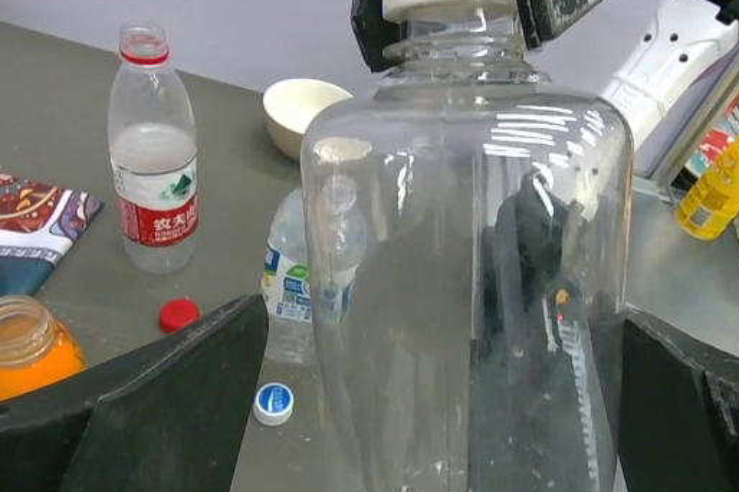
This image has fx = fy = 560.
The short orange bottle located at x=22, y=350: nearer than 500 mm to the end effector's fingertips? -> Yes.
